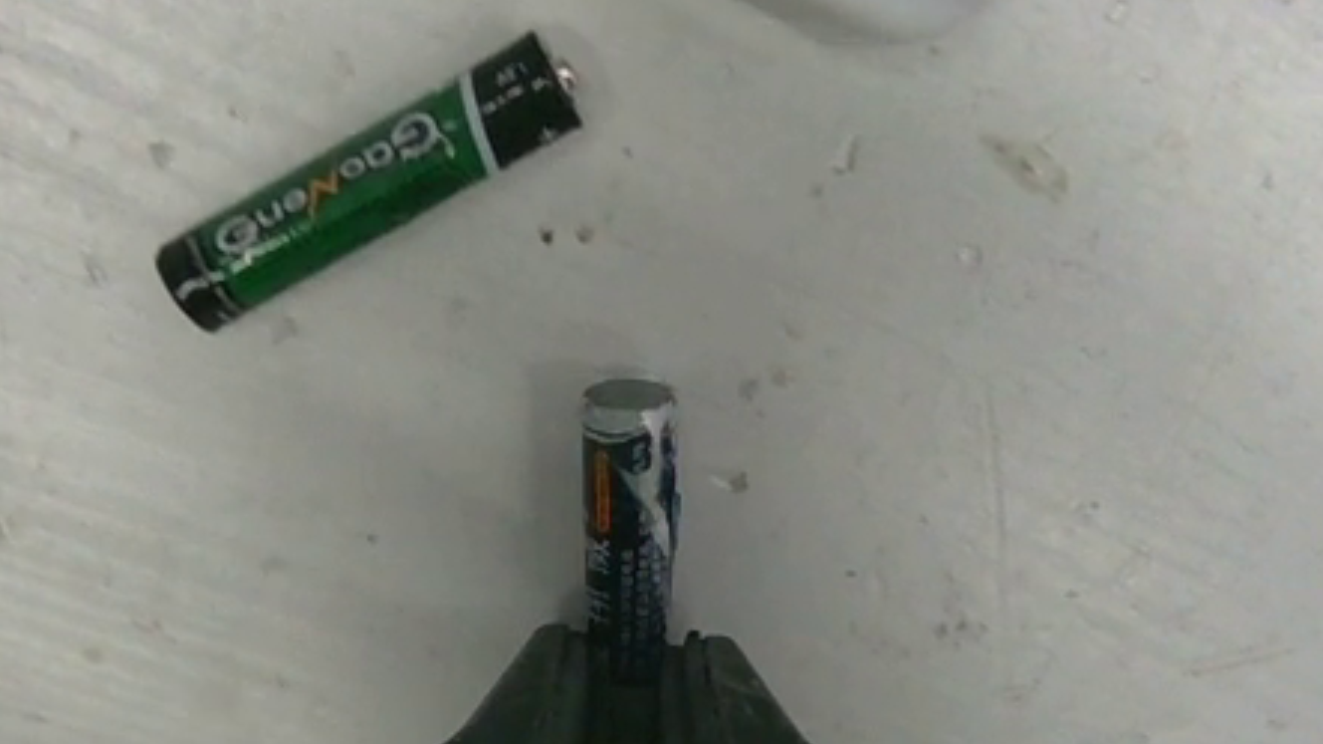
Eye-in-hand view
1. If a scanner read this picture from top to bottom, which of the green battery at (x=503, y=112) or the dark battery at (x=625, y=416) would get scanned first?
the green battery
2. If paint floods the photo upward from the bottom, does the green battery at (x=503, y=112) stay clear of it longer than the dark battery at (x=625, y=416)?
yes
